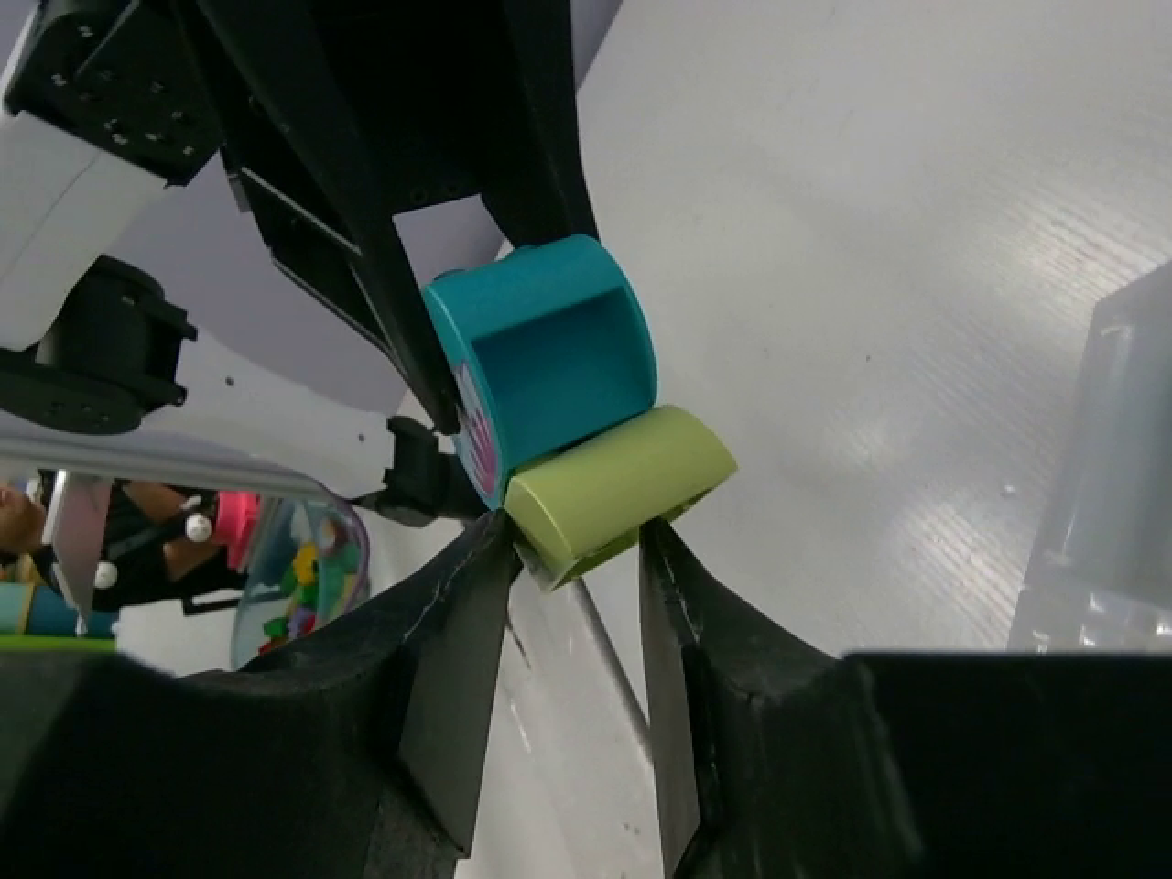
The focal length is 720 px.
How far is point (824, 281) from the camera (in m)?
0.439
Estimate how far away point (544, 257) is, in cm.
12.5
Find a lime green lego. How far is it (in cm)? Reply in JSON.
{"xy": [579, 504], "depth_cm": 11.1}
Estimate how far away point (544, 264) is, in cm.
12.3
